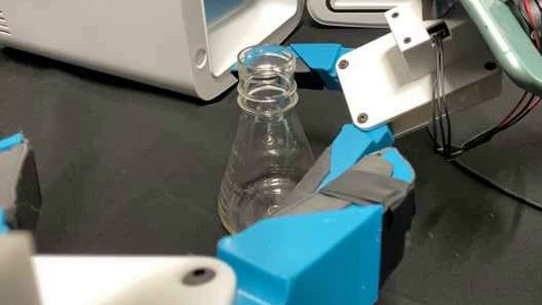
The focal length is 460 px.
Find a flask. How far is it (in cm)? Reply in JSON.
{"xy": [270, 159], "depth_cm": 29.5}
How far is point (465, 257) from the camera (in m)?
0.316
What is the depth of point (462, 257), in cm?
31.6
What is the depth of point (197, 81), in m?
0.433
